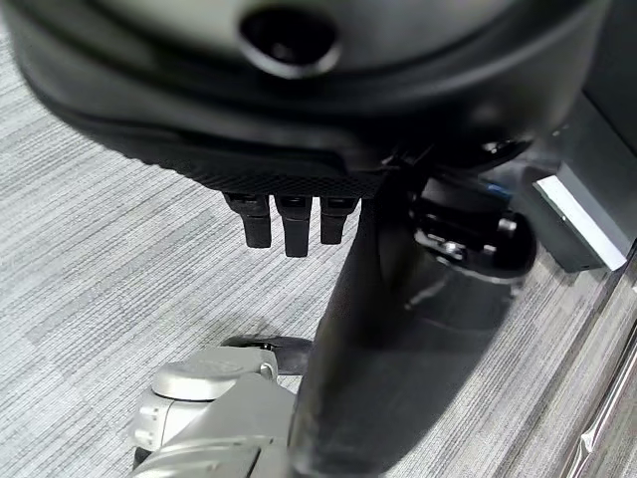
Tell me the distance from the viewpoint to the surface at (164, 47).
Answer:
1.8 in.
How far apart, point to point, are the surface at (164, 47) and the surface at (161, 296)?
Answer:
23.7 in.
The surface at (89, 175) to the surface at (372, 389), how far?
Answer:
27.6 in.
